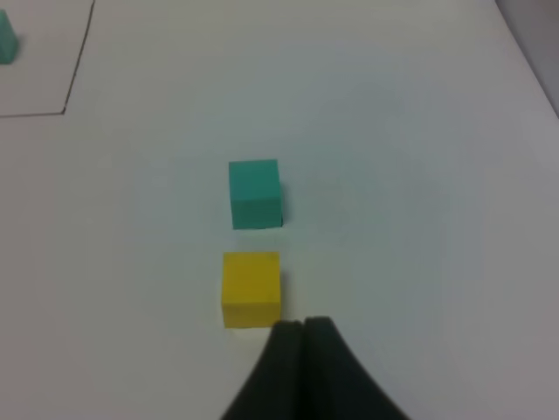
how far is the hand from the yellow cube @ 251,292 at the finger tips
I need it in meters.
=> 0.243 meters in a straight line.
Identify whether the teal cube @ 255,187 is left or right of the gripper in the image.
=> Left.
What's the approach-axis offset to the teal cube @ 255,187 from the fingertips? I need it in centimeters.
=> Something like 29.3 centimeters.
